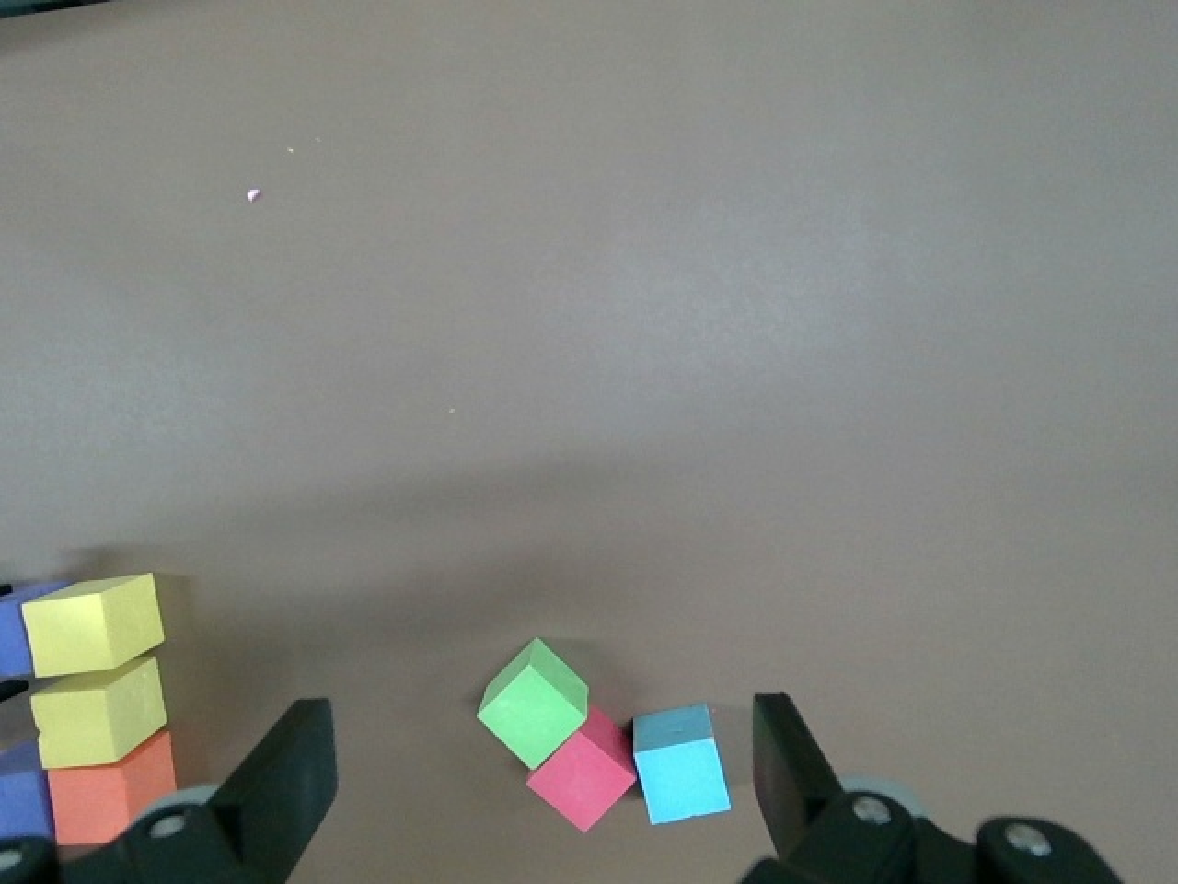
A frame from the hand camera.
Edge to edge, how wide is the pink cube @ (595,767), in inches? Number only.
3.0
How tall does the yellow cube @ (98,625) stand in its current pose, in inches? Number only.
2.4
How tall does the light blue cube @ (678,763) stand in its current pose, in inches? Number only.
2.1
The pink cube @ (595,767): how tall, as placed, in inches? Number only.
2.2
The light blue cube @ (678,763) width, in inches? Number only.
2.4
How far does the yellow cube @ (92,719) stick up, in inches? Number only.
2.4
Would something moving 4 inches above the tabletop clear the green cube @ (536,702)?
yep
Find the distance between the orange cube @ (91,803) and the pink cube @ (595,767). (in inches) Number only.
15.6
